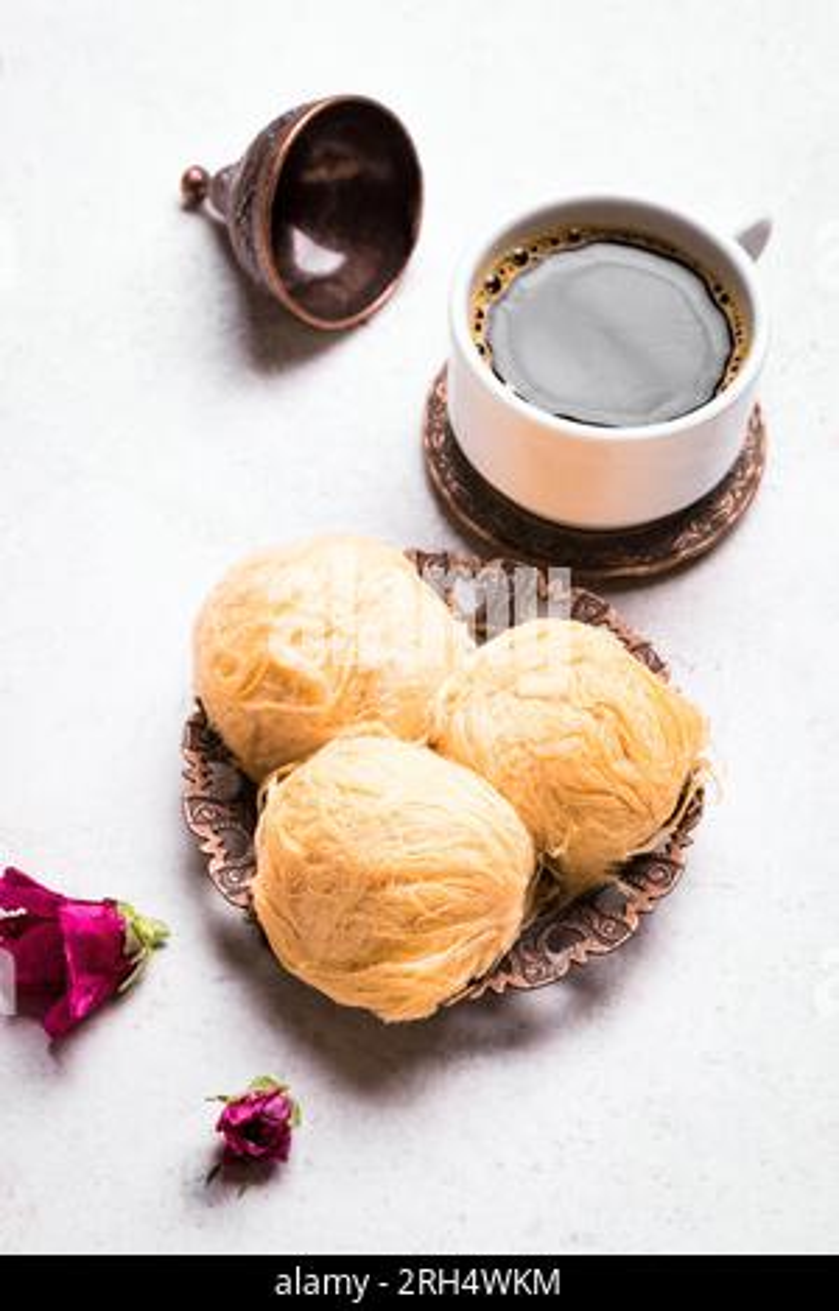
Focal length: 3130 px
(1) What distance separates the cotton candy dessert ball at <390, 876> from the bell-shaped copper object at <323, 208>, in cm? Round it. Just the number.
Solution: 18
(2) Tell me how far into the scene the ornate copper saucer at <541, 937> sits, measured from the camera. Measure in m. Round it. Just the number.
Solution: 0.63
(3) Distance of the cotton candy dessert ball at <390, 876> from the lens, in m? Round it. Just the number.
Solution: 0.60
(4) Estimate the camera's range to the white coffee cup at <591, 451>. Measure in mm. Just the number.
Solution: 647
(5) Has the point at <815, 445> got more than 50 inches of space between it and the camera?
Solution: no
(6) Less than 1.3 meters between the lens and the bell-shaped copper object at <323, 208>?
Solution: yes
